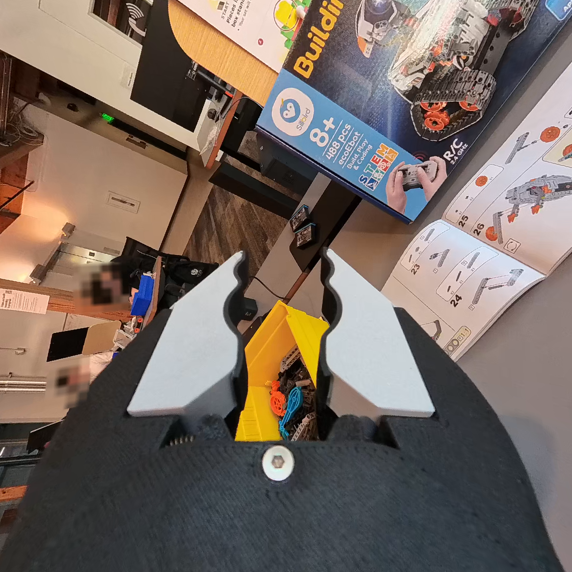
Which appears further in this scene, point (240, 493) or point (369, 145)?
point (369, 145)

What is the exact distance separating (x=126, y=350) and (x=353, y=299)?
75 millimetres

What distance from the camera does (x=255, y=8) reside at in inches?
11.84

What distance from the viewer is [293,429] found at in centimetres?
41.6

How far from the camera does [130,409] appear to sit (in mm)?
65

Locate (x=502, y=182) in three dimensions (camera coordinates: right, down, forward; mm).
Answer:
(226, -109, 274)

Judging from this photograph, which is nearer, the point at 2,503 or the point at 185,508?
the point at 185,508

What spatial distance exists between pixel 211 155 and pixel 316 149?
1347mm

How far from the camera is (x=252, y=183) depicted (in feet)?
5.228

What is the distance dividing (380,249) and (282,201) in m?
1.405

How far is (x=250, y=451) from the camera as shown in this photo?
0.175ft

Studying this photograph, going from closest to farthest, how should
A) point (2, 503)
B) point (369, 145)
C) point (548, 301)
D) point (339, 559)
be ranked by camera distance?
point (339, 559)
point (548, 301)
point (369, 145)
point (2, 503)

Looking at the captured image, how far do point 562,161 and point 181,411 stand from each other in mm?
361

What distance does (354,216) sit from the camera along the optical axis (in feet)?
1.496

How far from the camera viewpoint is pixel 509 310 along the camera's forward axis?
25.4 centimetres

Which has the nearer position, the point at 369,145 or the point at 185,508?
the point at 185,508

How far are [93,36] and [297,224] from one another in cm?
432.3

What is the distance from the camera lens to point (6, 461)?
212.4 cm

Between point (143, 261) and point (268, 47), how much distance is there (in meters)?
2.656

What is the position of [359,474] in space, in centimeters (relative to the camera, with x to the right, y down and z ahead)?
(1.3, 3.4, 5.0)

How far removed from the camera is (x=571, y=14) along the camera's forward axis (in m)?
0.242

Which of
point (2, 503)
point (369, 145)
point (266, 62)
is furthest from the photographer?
point (2, 503)

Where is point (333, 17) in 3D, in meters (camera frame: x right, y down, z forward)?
(0.046, -0.261, 0.248)
